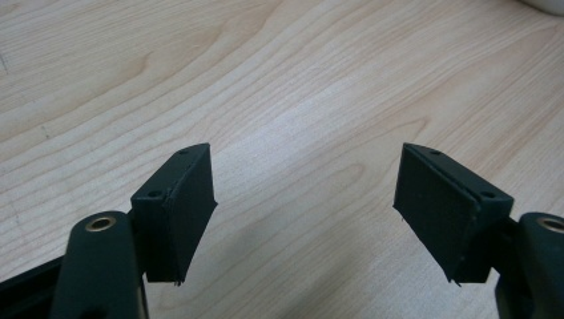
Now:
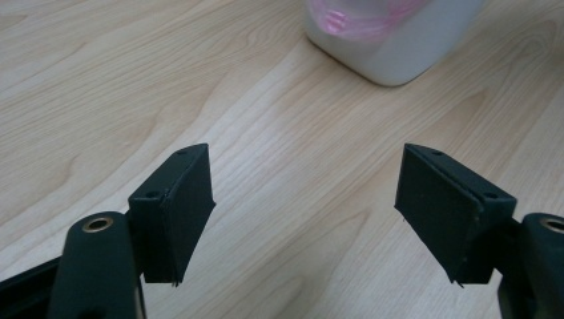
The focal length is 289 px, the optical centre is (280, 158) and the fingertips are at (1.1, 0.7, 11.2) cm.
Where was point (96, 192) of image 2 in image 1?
[168, 82]
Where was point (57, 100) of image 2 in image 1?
[132, 7]
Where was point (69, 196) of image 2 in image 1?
[147, 82]
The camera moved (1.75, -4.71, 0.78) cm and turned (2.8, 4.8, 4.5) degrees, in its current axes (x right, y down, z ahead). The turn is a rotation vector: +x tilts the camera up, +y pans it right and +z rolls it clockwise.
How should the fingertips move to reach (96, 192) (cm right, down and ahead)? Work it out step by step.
Same point in image 1: (168, 82)
Lens distortion: small
Corrected for the turn = (168, 82) rotated by (-2.8, -4.8, -4.5) degrees = (135, 105)
Parallax in y = 105 − 192 = -87 px
Pixels from centre = 105 − 158 = -53 px
Depth = (focal length × move down − pixels from centre × move ahead) / parallax = (289 × (-4.71) − (-53) × 0.78) / (-87) = (-1361.19 − (-41.34)) / (-87) = -1319.85 / (-87) = 15.2 cm
Right of the camera = (x − centre x) × depth / focal length = (96 − 280) × 15.2 / 289 = -9.7 cm
Down from the camera = (y − centre y) × depth / focal length = (192 − 158) × 15.2 / 289 = 1.8 cm
From the fingertips = (right, down, depth) − fingertips = (-9.7, 1.8, 15.2) − (1.1, 0.7, 11.2) = (-10.8, 1.1, 4.0) cm
Would closing now pinch that exact spot? no
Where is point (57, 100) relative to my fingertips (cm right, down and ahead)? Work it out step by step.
Same point in image 1: (132, 7)
Lens distortion: small
Corrected for the turn = (132, 7) rotated by (-2.8, -4.8, -4.5) degrees = (93, 31)
Parallax in y = 31 − 100 = -69 px
Pixels from centre = 31 − 158 = -127 px
Depth = (focal length × move down − pixels from centre × move ahead) / parallax = (289 × (-4.71) − (-127) × 0.78) / (-69) = (-1361.19 − (-99.06)) / (-69) = -1262.13 / (-69) = 18.3 cm
Right of the camera ≈ -14.3 cm
Down from the camera ≈ -3.8 cm
From the fingertips = (right, down, depth) − fingertips = (-14.3, -3.8, 18.3) − (1.1, 0.7, 11.2) = (-15.4, -4.5, 7.1) cm
Would closing now pinch that exact spot? no
